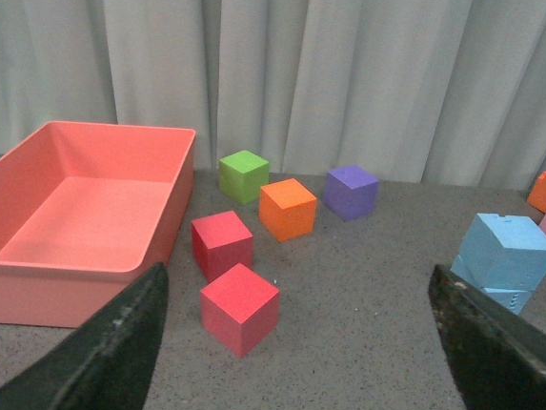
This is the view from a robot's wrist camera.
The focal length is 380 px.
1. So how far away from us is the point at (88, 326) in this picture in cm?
7.2 centimeters.
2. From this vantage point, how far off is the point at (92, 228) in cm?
54.4 centimeters.
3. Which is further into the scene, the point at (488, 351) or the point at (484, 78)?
The point at (484, 78).
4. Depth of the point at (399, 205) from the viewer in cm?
66.7 centimeters.
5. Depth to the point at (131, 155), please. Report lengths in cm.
63.1 centimeters.
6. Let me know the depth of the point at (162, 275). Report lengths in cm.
9.4 centimeters.
